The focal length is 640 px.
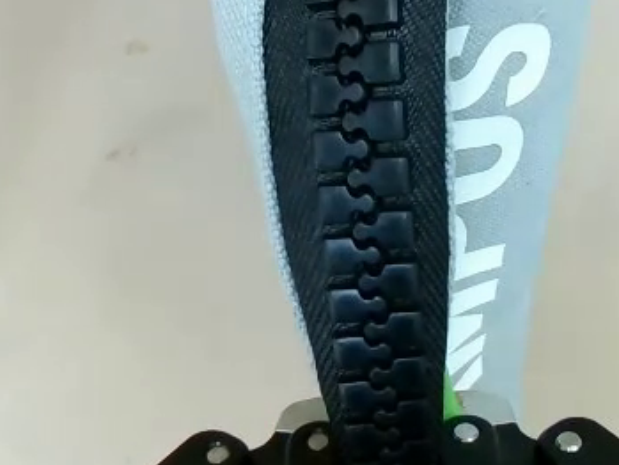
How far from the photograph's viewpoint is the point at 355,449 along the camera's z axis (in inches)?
3.90

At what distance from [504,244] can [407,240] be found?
44 millimetres

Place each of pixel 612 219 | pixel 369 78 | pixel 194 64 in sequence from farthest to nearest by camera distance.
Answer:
pixel 194 64, pixel 612 219, pixel 369 78

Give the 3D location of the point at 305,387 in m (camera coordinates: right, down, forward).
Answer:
(-0.002, 0.084, 0.342)

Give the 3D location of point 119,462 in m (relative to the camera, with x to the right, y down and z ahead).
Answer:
(-0.122, 0.148, 0.384)

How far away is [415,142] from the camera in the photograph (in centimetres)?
8.0

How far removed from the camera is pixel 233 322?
34.4 centimetres

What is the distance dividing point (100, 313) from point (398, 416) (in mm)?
301

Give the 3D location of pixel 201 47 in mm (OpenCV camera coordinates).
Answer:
(-57, -94, 318)

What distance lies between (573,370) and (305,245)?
266 mm

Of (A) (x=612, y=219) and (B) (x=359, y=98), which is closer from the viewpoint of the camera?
(B) (x=359, y=98)

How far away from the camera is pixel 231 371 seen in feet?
1.149

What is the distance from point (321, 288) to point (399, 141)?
2.4 cm

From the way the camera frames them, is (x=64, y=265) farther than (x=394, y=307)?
Yes

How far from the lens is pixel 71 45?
0.336 meters

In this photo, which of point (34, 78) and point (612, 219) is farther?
point (34, 78)

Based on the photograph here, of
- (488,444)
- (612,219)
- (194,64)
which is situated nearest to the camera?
(488,444)

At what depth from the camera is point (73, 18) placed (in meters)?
0.333

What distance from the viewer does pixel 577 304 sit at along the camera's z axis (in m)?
0.300

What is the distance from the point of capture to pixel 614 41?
0.890ft

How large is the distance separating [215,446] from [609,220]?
24.4 cm

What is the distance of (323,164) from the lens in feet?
0.271

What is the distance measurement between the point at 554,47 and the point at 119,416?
1.142 ft
